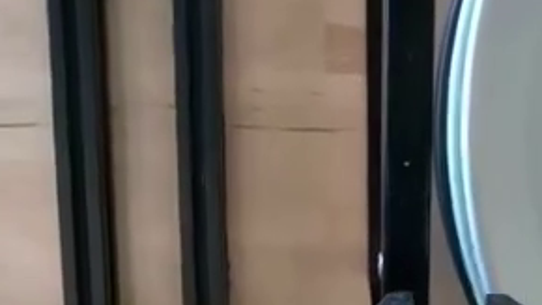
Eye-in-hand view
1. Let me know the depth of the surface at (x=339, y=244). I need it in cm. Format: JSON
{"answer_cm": 32}
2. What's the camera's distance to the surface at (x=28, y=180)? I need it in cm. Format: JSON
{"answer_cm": 33}
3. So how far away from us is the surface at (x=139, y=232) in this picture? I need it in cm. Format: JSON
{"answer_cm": 32}
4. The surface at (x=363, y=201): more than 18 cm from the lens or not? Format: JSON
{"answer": true}
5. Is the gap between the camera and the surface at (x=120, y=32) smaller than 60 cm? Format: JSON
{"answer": true}
